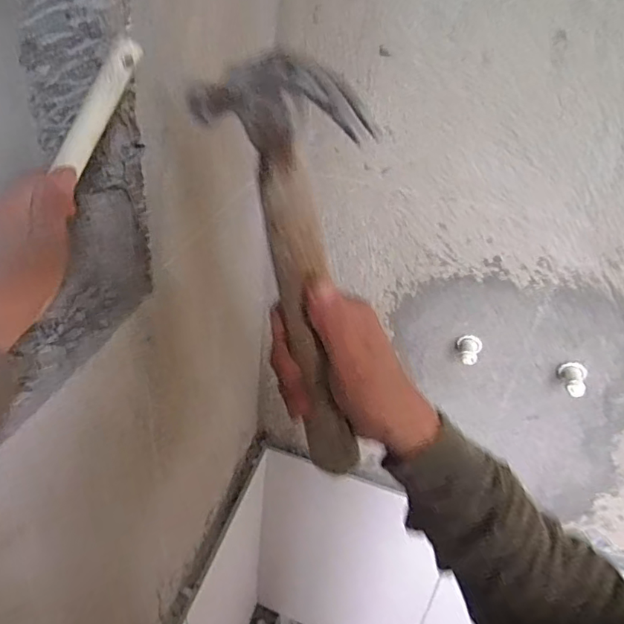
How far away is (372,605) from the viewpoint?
1.461 meters

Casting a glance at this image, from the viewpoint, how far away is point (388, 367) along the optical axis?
0.372 m

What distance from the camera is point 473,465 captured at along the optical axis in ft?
1.214

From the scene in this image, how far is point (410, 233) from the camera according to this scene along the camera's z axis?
2.516 ft

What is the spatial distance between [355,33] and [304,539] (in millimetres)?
1276

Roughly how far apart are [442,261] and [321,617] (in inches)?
43.46

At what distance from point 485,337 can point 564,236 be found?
0.192 metres

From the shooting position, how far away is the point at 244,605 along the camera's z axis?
142.8 centimetres

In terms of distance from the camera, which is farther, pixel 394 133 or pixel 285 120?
pixel 394 133

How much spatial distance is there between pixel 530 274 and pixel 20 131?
25.47 inches

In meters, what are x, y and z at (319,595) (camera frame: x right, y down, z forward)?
(0.011, 0.715, 1.478)

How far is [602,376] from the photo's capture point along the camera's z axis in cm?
81.2

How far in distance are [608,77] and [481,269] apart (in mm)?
281

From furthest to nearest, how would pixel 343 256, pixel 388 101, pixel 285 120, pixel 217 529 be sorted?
pixel 217 529, pixel 343 256, pixel 388 101, pixel 285 120

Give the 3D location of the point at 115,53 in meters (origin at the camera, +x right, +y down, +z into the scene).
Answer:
(-0.142, -0.188, 0.353)

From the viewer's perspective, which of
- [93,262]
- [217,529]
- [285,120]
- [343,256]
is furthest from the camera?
[217,529]

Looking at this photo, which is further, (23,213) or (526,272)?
(526,272)

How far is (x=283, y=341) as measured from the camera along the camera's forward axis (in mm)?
381

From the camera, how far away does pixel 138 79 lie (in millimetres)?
402

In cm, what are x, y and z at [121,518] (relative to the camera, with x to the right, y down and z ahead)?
(-20.8, 22.0, 59.3)

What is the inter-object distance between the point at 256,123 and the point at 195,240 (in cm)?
29.8

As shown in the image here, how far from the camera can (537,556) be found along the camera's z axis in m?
0.371

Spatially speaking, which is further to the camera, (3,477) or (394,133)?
(394,133)
